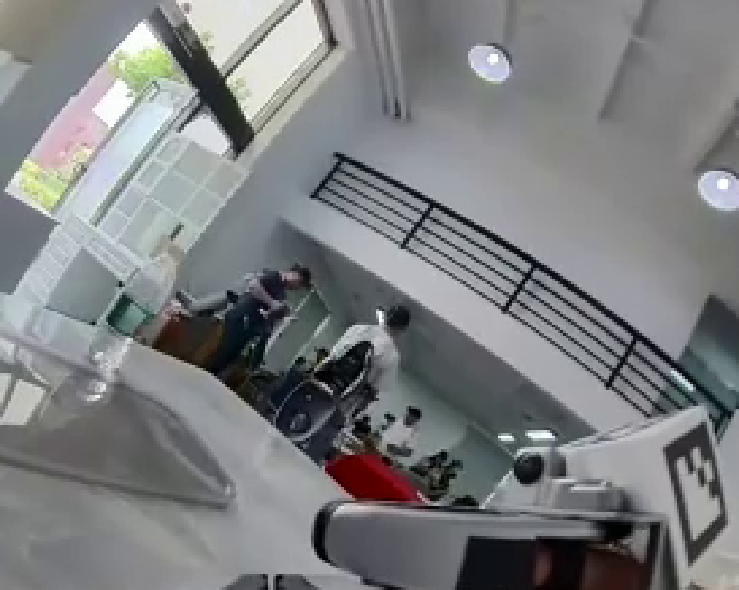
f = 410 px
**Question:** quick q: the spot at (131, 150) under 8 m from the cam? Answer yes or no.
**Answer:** Yes

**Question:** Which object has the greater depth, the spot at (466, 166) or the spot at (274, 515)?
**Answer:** The spot at (466, 166) is the more distant one.

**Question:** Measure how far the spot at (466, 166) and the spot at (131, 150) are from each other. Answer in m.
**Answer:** roughly 4.30 m

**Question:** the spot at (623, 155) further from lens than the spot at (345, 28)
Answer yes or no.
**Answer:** Yes

